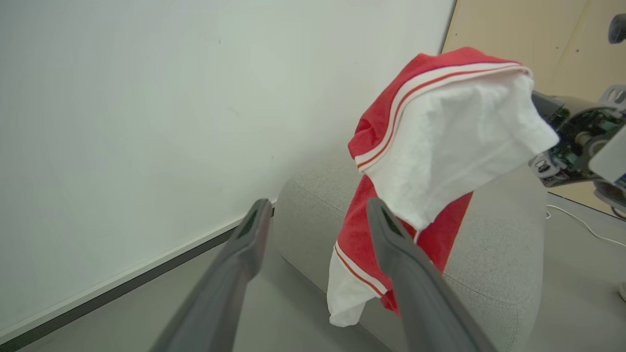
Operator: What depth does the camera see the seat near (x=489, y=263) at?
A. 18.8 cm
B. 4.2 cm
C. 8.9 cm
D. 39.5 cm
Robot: D
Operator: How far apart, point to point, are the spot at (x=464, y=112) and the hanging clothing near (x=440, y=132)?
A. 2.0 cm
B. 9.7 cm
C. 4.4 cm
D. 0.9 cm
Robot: A
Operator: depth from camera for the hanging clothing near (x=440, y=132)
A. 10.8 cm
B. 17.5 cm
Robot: B
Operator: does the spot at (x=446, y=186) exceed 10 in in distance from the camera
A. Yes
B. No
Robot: B
